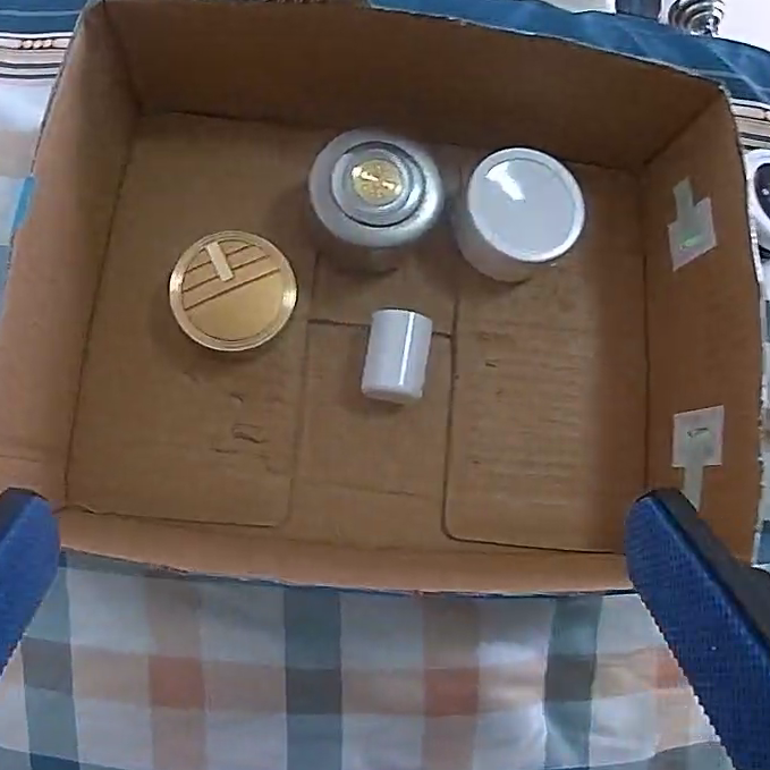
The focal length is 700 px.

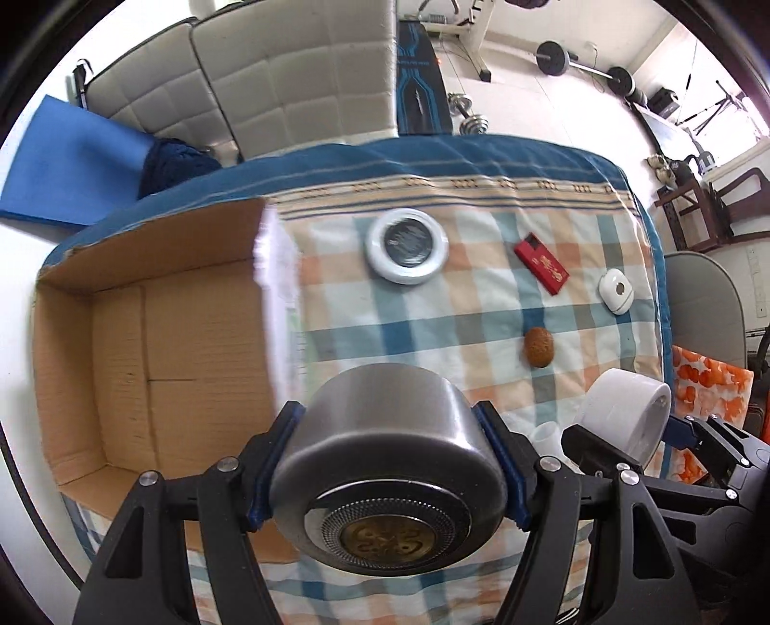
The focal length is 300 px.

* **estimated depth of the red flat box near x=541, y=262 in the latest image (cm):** 27.9
